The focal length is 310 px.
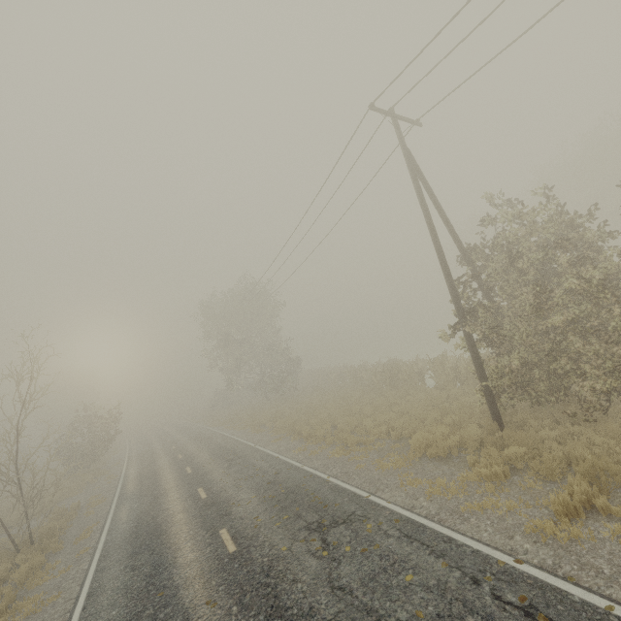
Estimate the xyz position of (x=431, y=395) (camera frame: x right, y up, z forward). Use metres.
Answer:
(6.21, -4.37, 15.97)

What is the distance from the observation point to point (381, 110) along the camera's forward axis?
11.2m

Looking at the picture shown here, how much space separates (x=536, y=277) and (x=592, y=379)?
3.92 metres

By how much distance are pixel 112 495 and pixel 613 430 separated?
2301 cm

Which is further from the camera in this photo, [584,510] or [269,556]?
[269,556]

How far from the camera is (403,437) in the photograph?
514 inches

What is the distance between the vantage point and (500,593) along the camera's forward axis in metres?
4.70

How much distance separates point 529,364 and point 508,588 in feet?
23.4

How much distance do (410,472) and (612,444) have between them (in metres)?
4.92

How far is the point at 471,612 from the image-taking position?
452 cm

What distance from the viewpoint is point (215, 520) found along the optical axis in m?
9.95

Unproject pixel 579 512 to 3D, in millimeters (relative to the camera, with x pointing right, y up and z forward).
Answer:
(5071, -3810, 5848)

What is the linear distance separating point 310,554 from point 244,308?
2805cm

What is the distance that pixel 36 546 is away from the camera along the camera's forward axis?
12.9m

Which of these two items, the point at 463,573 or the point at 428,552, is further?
the point at 428,552

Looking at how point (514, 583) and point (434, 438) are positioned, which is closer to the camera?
point (514, 583)

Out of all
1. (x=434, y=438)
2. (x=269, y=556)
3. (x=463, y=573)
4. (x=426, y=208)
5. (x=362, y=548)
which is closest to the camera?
(x=463, y=573)

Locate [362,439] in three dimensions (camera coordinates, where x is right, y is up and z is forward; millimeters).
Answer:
(2206, -5464, 13195)

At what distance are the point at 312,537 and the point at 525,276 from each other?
9972 millimetres

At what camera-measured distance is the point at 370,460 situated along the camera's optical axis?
1145 centimetres

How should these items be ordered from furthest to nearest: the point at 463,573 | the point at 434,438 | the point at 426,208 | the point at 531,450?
the point at 426,208, the point at 434,438, the point at 531,450, the point at 463,573

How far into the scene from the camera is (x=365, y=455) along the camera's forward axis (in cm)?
1203
